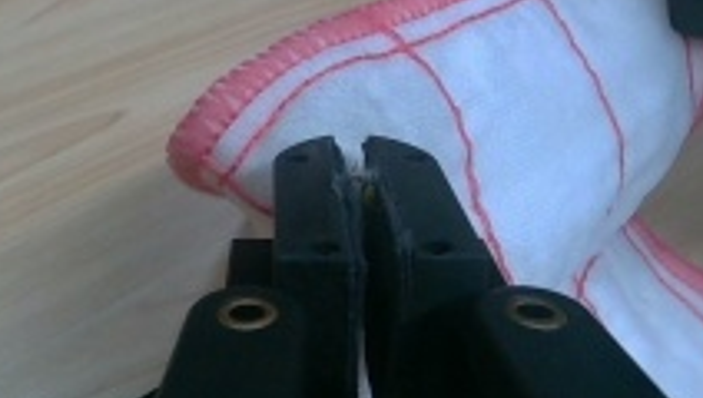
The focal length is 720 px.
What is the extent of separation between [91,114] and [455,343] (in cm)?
16.0

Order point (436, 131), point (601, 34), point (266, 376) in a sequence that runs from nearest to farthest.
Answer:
point (266, 376), point (436, 131), point (601, 34)

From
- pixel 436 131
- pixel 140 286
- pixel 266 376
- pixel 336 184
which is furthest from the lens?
pixel 140 286

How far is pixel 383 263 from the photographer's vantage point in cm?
8.6

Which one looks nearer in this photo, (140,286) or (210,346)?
(210,346)

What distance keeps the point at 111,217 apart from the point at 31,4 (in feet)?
0.280

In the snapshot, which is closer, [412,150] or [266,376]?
[266,376]

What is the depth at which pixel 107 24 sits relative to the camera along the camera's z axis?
226mm

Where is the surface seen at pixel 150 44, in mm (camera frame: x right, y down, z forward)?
(-65, -50, 225)

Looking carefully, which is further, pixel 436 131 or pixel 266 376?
pixel 436 131

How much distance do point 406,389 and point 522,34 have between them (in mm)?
80

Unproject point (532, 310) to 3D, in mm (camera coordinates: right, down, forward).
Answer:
(18, 11, 75)

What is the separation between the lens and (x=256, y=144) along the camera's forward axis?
3.89 inches

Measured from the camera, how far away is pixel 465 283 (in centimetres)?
7.9

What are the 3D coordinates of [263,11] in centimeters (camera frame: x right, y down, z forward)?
(-3.1, -6.5, 24.5)

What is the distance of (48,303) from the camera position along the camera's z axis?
173 millimetres

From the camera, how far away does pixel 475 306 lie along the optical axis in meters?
0.075

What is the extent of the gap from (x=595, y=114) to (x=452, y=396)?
3.25 inches

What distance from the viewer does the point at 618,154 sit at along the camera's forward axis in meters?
0.157

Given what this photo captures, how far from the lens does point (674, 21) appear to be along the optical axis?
17.0 cm

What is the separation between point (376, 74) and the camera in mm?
110

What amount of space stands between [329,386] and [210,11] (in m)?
0.184

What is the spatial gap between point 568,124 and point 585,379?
0.083m
